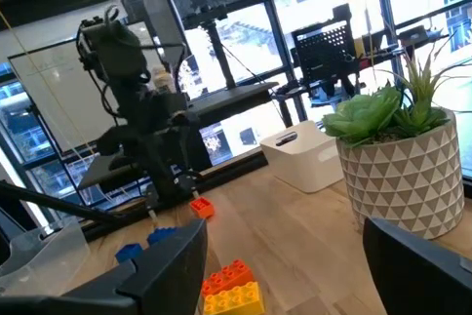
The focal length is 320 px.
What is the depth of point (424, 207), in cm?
33.7
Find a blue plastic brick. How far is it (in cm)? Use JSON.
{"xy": [128, 250], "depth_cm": 54.3}
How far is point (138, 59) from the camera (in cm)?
49.4
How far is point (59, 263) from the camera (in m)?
0.55
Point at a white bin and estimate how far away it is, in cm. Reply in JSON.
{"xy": [298, 167], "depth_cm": 54.8}
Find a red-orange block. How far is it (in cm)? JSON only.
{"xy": [234, 276], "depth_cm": 38.4}
